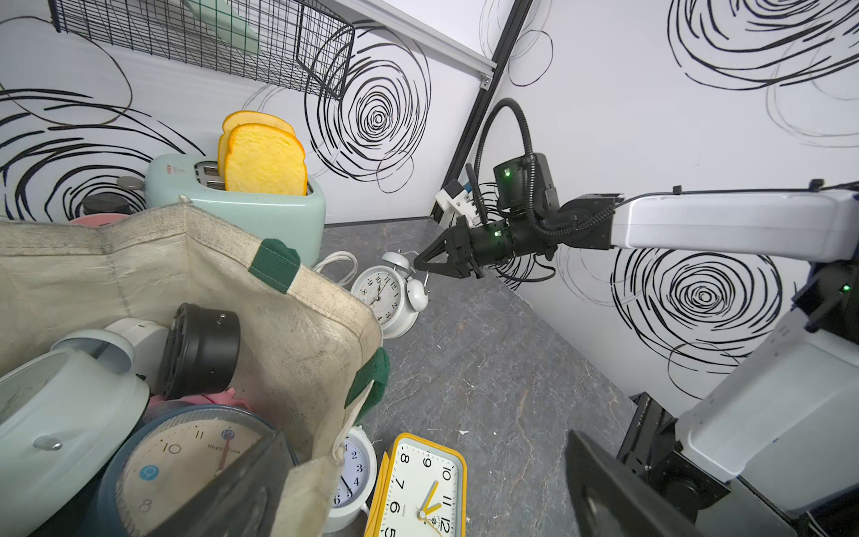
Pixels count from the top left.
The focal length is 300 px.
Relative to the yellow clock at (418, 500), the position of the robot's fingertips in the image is higher.
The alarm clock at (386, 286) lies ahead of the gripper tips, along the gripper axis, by 32 centimetres.
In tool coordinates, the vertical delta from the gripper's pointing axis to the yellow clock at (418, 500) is 28 centimetres down.
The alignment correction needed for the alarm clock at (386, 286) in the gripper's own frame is 6 centimetres left and 13 centimetres down.
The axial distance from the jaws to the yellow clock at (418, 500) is 13 centimetres.
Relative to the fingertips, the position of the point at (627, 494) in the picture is lower.
